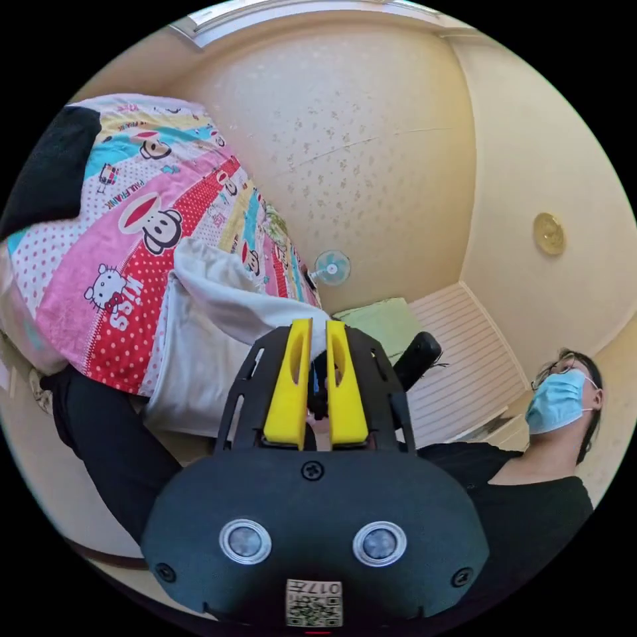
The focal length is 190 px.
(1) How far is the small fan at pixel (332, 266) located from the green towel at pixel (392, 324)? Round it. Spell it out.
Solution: four feet
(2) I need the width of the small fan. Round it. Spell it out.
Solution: one foot
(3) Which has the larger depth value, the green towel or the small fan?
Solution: the green towel
